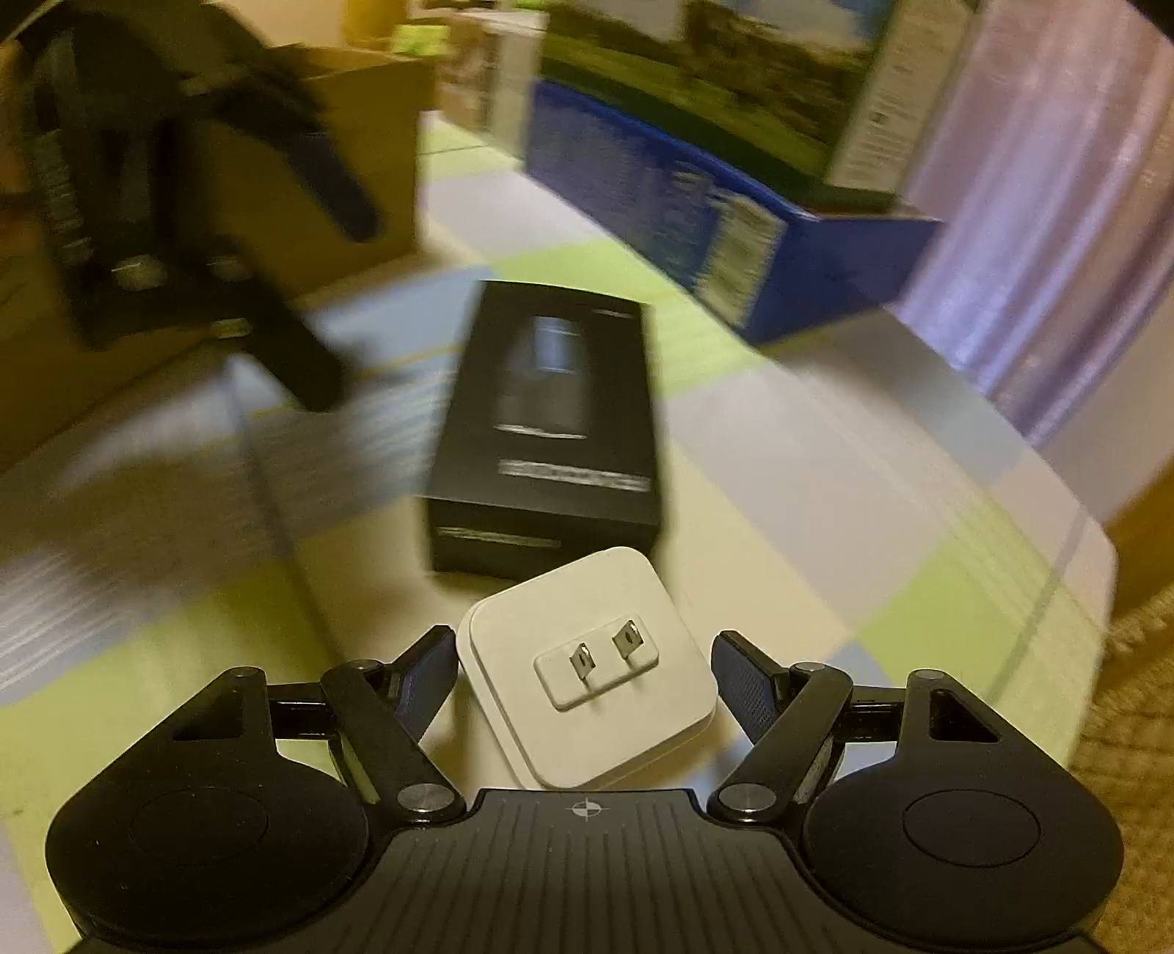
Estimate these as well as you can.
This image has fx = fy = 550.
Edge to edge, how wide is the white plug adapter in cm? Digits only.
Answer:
5.2
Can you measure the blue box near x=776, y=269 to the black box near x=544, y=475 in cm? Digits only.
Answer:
19.5
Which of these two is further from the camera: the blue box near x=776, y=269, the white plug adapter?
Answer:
blue box
